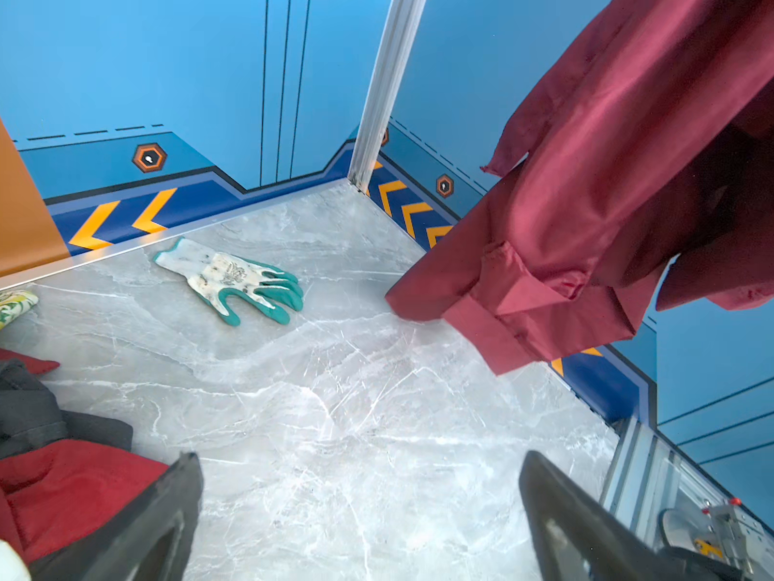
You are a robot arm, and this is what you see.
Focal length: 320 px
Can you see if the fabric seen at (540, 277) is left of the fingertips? no
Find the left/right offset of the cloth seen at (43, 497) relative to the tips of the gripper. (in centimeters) left by 27.7 centimeters
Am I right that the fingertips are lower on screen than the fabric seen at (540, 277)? yes
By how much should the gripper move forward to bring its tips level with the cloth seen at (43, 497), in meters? 0.117 meters
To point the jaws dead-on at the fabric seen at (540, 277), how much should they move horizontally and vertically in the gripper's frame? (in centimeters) right by 16.7 centimeters, then down by 4.0 centimeters
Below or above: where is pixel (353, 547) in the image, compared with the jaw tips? below
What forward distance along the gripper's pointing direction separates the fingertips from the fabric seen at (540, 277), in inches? 8.1 inches
